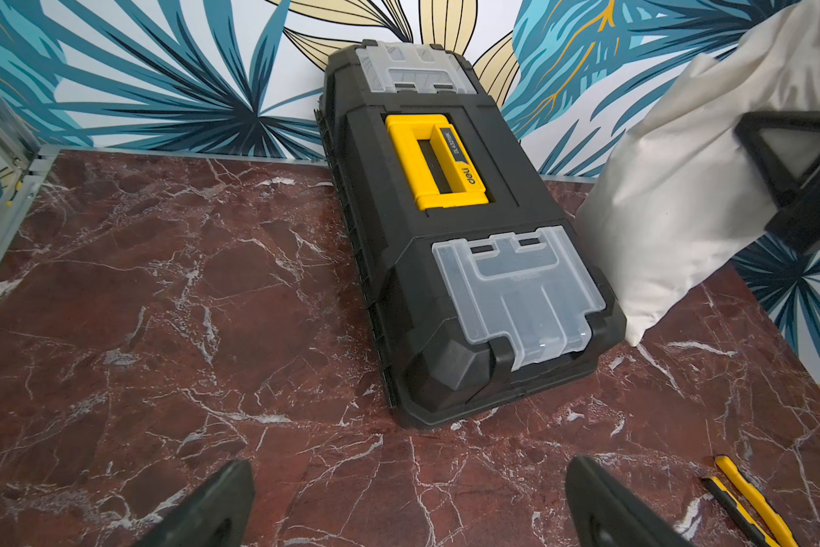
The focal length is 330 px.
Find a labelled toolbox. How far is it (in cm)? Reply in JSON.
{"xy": [495, 315], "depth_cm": 24.2}
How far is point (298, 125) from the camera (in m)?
0.513
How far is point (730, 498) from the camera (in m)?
0.388
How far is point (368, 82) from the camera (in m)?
0.358
